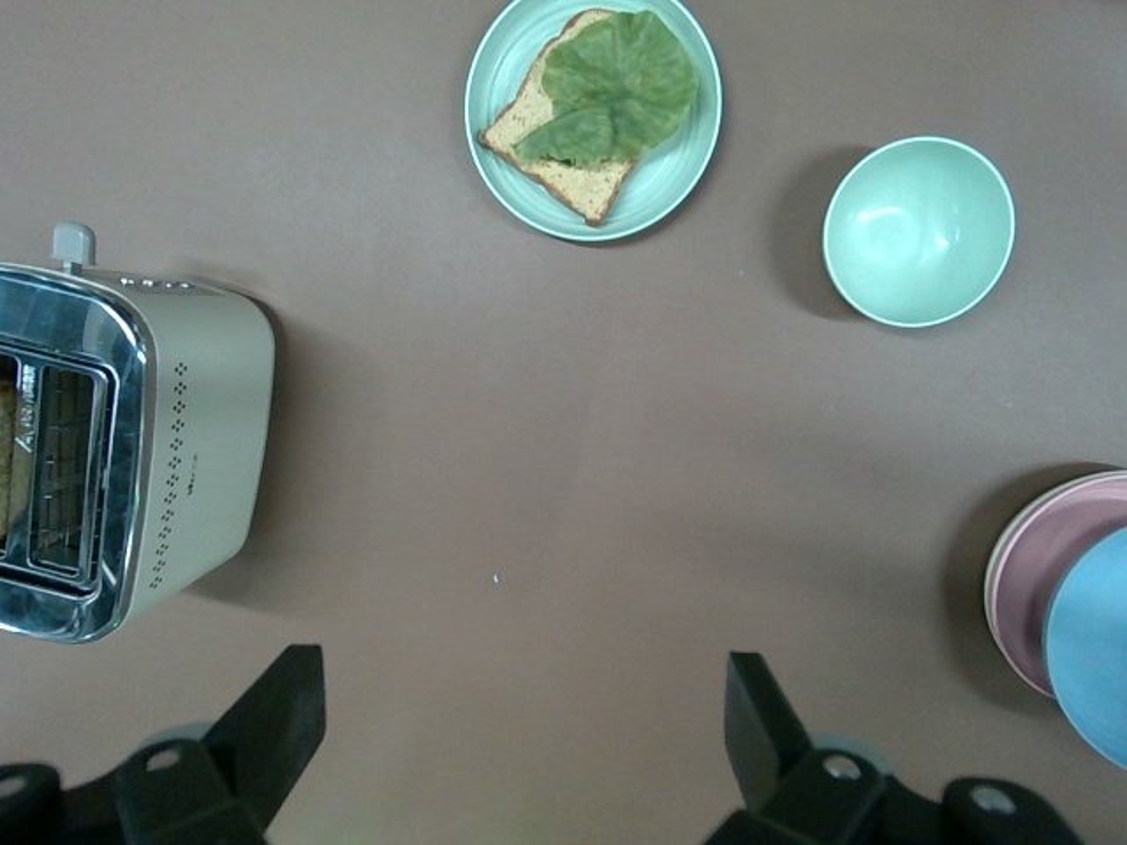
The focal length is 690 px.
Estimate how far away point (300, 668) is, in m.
0.138
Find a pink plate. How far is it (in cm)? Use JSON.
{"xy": [1046, 537], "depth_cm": 53.6}
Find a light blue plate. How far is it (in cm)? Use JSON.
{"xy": [671, 168], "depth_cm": 54.0}
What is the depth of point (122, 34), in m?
0.565
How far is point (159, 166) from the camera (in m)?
0.580
